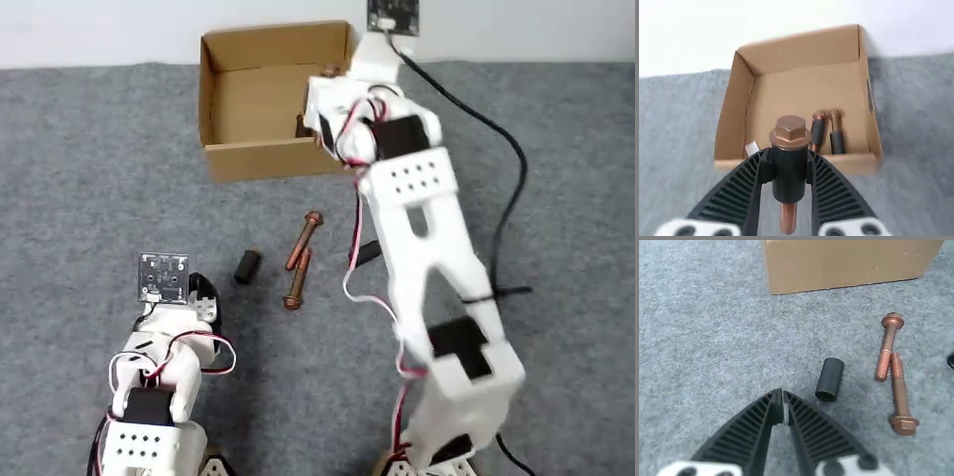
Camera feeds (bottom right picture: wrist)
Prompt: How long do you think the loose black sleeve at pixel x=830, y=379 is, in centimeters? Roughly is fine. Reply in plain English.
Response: From one end to the other, the loose black sleeve at pixel x=830, y=379 is roughly 4 cm.

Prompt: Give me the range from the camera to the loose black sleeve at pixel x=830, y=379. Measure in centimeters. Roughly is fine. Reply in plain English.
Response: In this image, the depth of the loose black sleeve at pixel x=830, y=379 is roughly 18 cm.

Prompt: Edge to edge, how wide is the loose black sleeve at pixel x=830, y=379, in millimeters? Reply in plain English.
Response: The real width of the loose black sleeve at pixel x=830, y=379 is roughly 17 mm.

